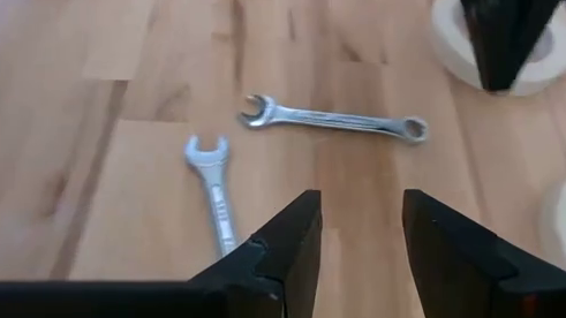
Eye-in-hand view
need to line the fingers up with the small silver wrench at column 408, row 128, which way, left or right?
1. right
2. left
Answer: 1
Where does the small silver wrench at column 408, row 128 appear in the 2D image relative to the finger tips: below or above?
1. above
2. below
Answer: 1
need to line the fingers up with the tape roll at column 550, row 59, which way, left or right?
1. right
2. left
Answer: 1
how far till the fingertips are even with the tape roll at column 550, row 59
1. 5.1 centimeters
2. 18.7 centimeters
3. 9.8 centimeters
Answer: 2
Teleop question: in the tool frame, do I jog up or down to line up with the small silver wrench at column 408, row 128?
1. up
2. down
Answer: 2
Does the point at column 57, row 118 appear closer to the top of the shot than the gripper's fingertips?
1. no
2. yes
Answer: 2
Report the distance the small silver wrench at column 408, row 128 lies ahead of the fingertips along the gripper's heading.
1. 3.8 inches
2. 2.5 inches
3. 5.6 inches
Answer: 3
